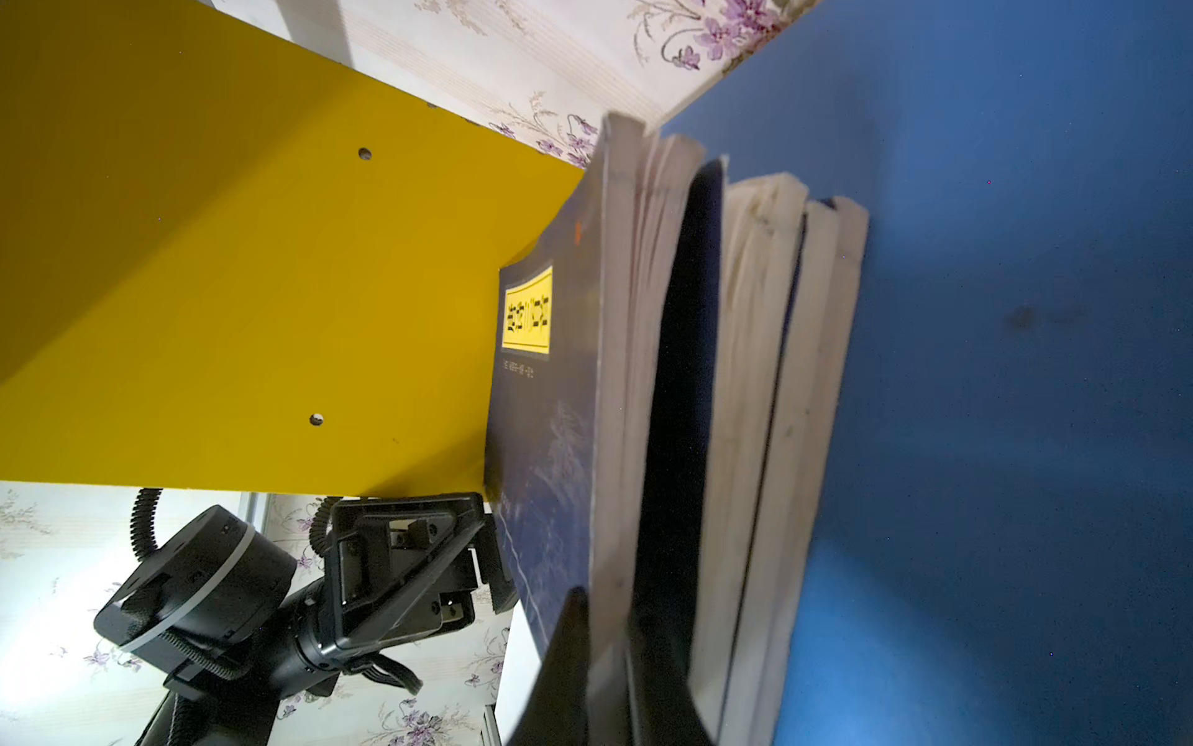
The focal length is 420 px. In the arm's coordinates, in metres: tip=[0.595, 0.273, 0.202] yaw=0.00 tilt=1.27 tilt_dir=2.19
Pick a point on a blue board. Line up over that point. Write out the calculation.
Blue board: at (996, 607)
Where the gripper would land: (756, 600)
Offset right in the picture ≈ 0.055 m
Offset up in the picture ≈ 0.001 m
Picture right, in the arm's axes = (cos(yaw), sin(yaw)) = (cos(0.00), sin(0.00)) = (1.000, 0.000)
Picture up, in the arm's axes = (-sin(yaw), cos(yaw)) = (0.000, 1.000)
Move = offset right × picture right + offset up × picture up = 0.055 × (1.000, 0.000) + 0.001 × (0.000, 1.000) = (0.055, 0.001) m
Target = tip + move = (0.595, 0.273) + (0.055, 0.001) = (0.650, 0.274) m
Length of the move = √(0.055² + 0.001²) = 0.055 m
Already lined up (within 0.02 m)? 0.055 ≥ 0.02, so no
